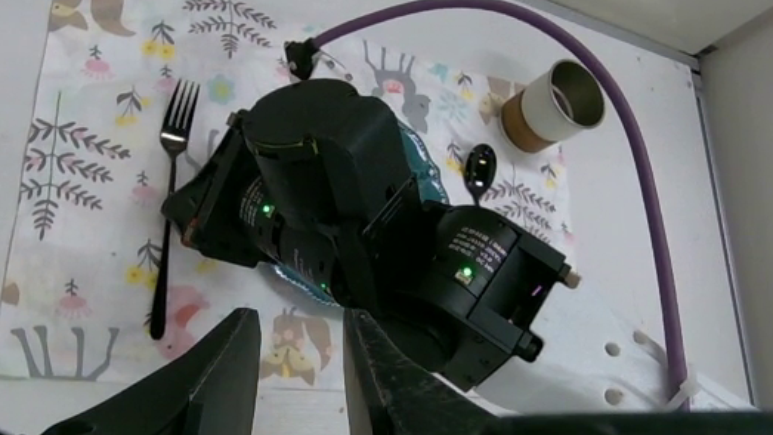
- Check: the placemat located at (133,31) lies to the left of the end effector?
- Yes.
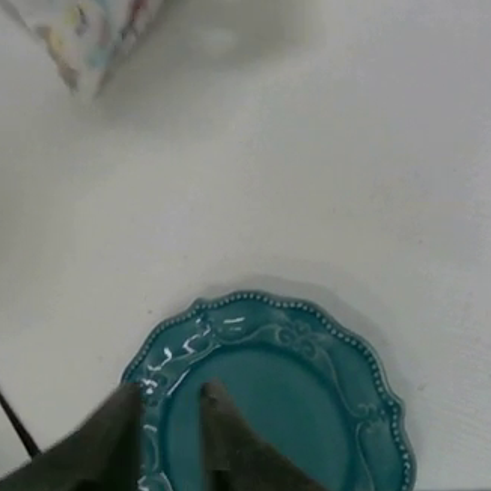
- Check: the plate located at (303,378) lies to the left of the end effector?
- No.
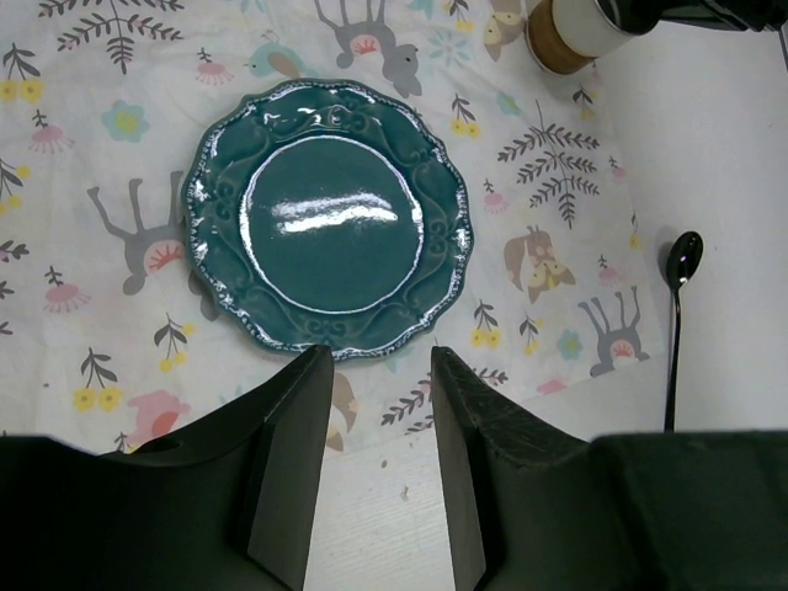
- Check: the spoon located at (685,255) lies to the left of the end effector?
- No.
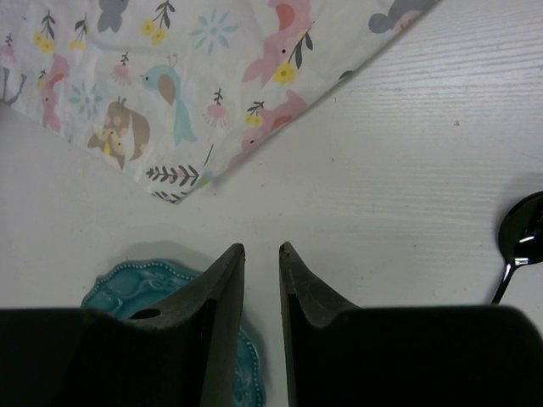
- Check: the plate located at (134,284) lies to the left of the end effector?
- Yes.
